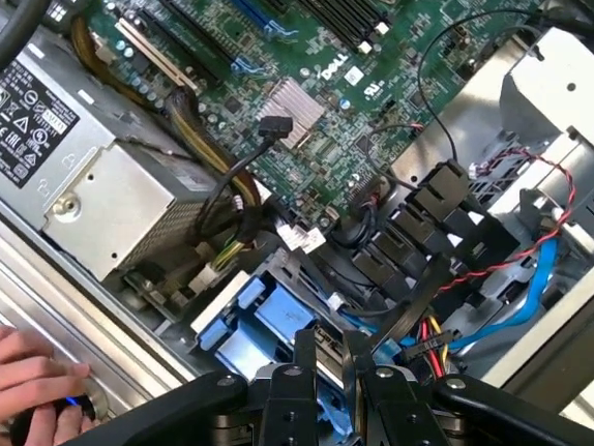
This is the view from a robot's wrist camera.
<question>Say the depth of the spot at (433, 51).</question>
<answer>347 millimetres</answer>
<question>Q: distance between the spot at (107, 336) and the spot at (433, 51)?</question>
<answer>402 millimetres</answer>
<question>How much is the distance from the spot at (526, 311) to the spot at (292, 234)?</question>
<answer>157 millimetres</answer>
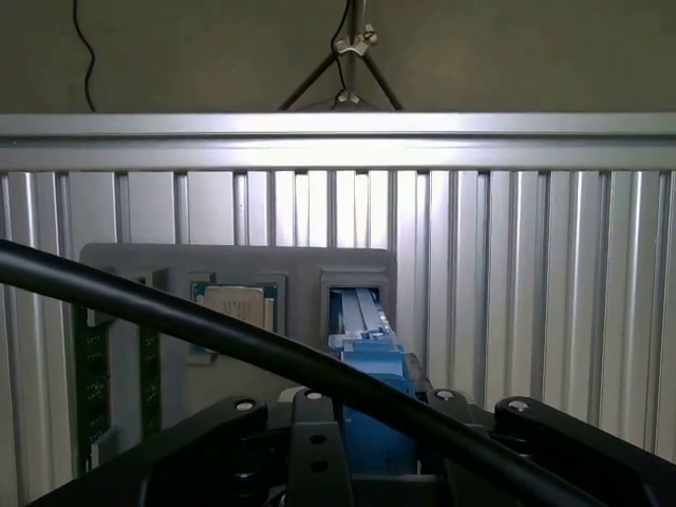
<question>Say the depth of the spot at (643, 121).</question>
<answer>272 millimetres</answer>
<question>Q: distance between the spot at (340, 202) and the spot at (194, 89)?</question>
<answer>1000 millimetres</answer>
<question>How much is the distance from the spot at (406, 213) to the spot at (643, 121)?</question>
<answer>169 millimetres</answer>
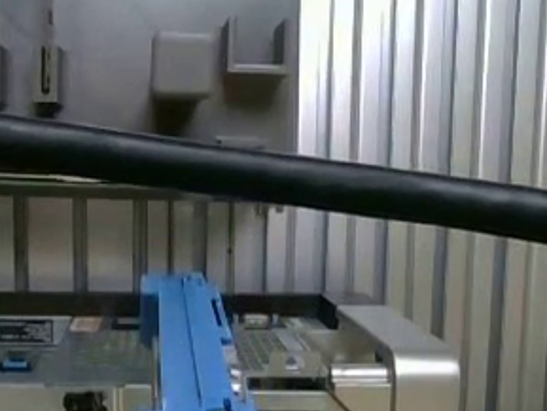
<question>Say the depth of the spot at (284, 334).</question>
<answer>441 millimetres</answer>
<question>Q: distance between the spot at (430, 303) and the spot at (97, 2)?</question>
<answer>294 millimetres</answer>
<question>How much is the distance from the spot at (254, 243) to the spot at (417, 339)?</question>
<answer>159 millimetres</answer>
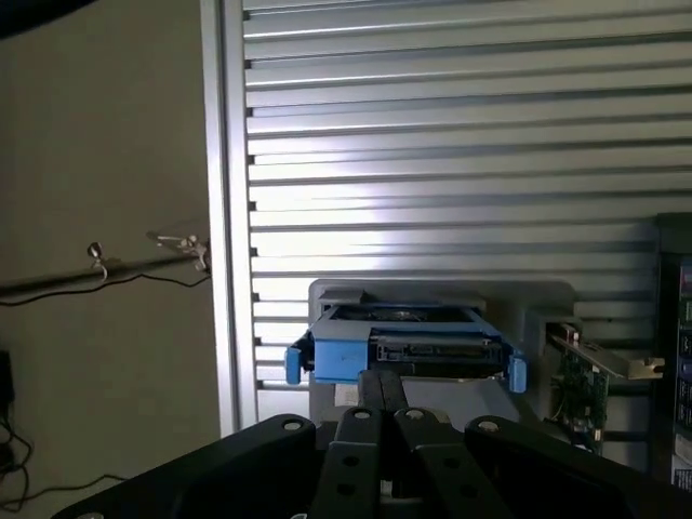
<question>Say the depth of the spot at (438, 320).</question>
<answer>278 millimetres</answer>
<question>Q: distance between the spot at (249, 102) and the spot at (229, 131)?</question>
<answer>31 millimetres</answer>
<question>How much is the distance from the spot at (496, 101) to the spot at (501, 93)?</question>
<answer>7 millimetres</answer>
